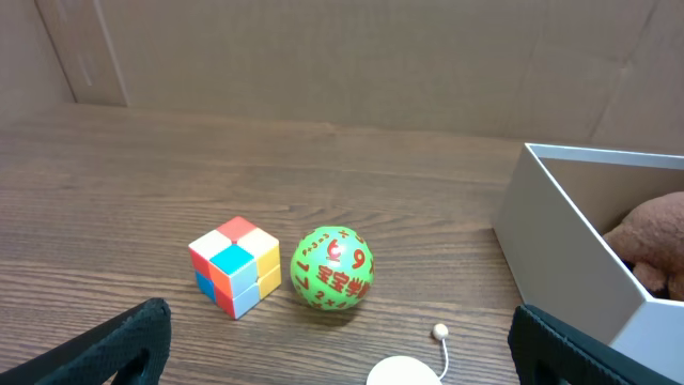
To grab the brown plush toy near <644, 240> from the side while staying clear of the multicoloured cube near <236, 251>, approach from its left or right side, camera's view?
right
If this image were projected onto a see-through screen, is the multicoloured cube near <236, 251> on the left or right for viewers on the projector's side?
left
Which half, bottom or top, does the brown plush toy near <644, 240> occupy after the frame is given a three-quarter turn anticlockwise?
bottom
